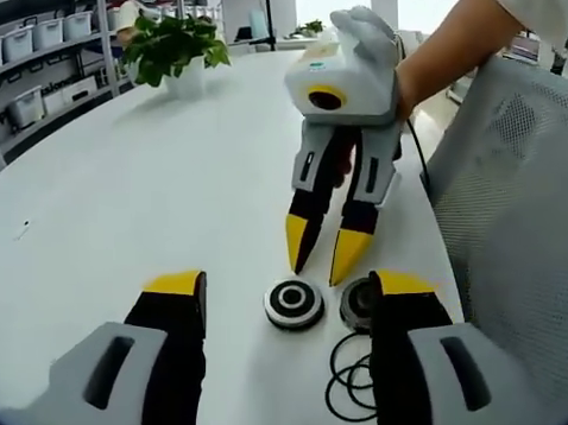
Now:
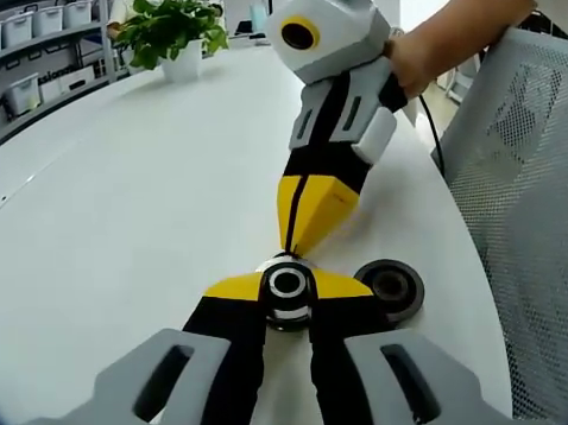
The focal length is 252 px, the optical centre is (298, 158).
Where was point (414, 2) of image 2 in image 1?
[411, 0]
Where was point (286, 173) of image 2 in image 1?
[294, 212]
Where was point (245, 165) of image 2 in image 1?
[255, 190]
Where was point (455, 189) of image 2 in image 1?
[441, 206]
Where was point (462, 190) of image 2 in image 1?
[449, 206]
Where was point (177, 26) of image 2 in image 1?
[179, 44]
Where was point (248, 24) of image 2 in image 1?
[248, 30]
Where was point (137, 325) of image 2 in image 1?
hidden
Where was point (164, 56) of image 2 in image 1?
[168, 73]
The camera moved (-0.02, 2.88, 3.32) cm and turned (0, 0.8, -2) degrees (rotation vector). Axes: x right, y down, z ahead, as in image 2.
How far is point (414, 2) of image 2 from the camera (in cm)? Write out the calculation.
In image 1: (411, 0)
Lens distortion: too large to triangulate
Depth ≈ 447.2 cm
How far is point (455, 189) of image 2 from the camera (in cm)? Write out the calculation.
In image 1: (441, 206)
Lens distortion: too large to triangulate
Depth ≈ 22.8 cm
